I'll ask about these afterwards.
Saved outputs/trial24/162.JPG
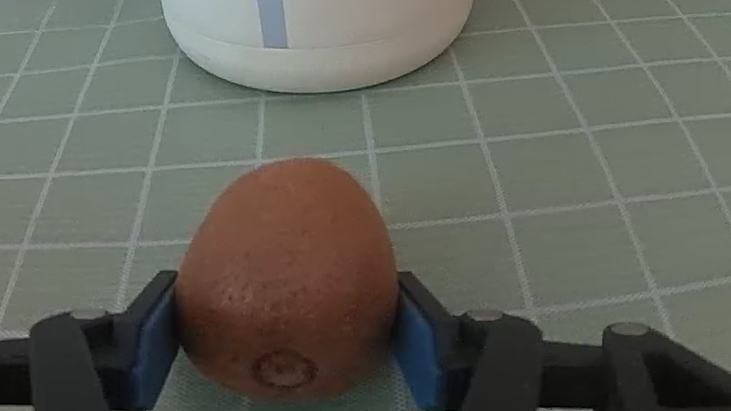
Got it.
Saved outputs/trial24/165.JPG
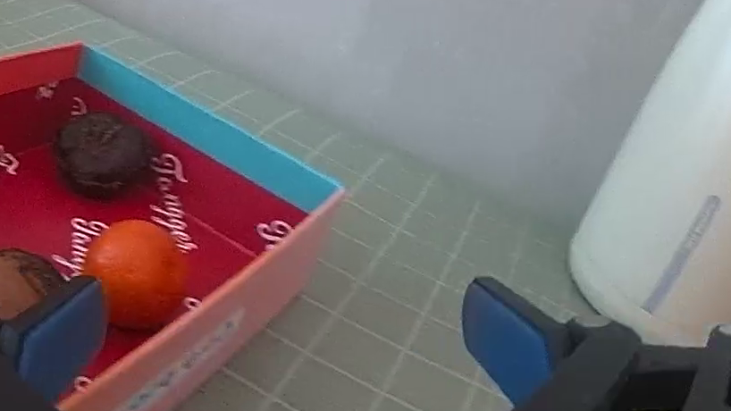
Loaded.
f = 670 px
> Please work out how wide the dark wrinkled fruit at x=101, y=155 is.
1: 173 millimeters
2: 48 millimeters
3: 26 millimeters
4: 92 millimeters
2: 48 millimeters
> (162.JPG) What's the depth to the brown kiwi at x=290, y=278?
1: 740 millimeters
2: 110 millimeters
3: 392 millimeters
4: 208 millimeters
2: 110 millimeters
